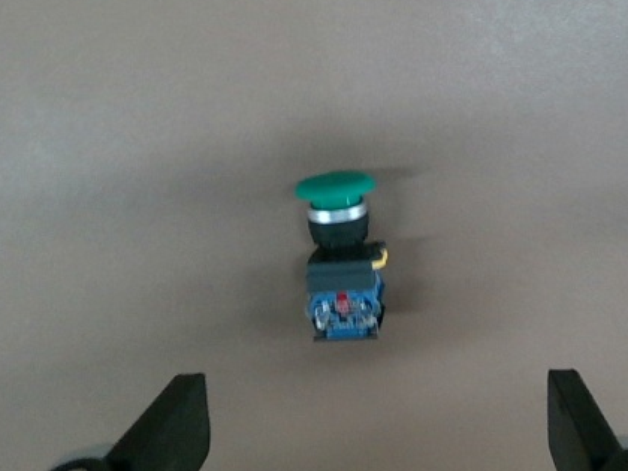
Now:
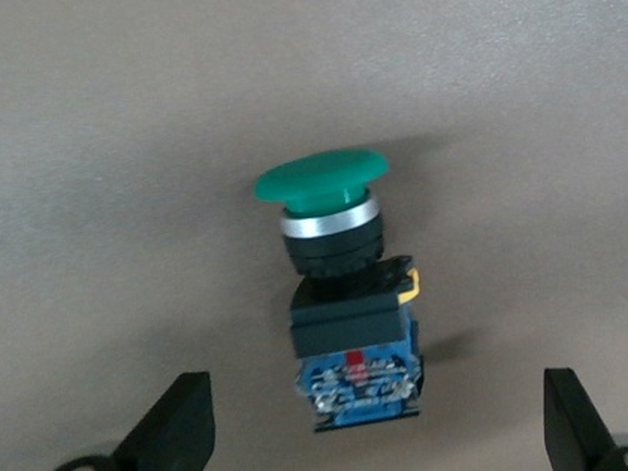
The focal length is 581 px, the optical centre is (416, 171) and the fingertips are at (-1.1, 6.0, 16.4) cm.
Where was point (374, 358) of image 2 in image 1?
[353, 298]
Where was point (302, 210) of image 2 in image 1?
[321, 205]
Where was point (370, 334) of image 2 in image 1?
[352, 284]
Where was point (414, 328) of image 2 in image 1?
[381, 283]
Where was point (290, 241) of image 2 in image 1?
[311, 223]
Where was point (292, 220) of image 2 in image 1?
[314, 211]
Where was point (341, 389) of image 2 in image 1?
[332, 315]
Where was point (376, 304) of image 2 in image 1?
[358, 266]
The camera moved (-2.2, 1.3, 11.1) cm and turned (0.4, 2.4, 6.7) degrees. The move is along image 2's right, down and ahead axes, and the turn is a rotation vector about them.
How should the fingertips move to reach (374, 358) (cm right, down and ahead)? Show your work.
Same point in image 1: (353, 298)
Lens distortion: small
With the camera's turn undone = (353, 298) rotated by (-0.4, -2.4, -6.7) degrees = (344, 311)
Disparity in y = 311 - 358 = -47 px
Pixels from centre = 311 - 171 = 140 px
Depth = (focal length * move down - pixels from centre * move ahead) / disparity = (581 * 1.3 - 140 * 11.1) / (-47) = (755.3 - 1554) / (-47) = -798.7 / (-47) = 17.0 cm
Right of the camera = (x - centre x) * depth / focal length = (374 - 416) * 17.0 / 581 = -1.2 cm
Down from the camera = (y - centre y) * depth / focal length = (358 - 171) * 17.0 / 581 = 5.5 cm
Offset = (right, down, depth) - fingertips = (-1.2, 5.5, 17.0) - (-1.1, 6.0, 16.4) = (-0.1, -0.5, 0.6) cm
Is that point where the fingertips would close? maybe
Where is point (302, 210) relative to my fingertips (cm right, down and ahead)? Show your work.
Same point in image 1: (321, 205)
Lens distortion: small
With the camera's turn undone = (321, 205) rotated by (-0.4, -2.4, -6.7) degrees = (301, 222)
Disparity in y = 222 - 210 = 12 px
Pixels from centre = 222 - 171 = 51 px
Depth = (focal length * move down - pixels from centre * move ahead) / disparity = (581 * 1.3 - 51 * 11.1) / 12 = (755.3 - 566.1) / 12 = 189.2 / 12 = 15.8 cm
Right of the camera = (x - centre x) * depth / focal length = (302 - 416) * 15.8 / 581 = -3.1 cm
Down from the camera = (y - centre y) * depth / focal length = (210 - 171) * 15.8 / 581 = 1.1 cm
Offset = (right, down, depth) - fingertips = (-3.1, 1.1, 15.8) - (-1.1, 6.0, 16.4) = (-2.0, -4.9, -0.6) cm
Is that point where the fingertips would close? no
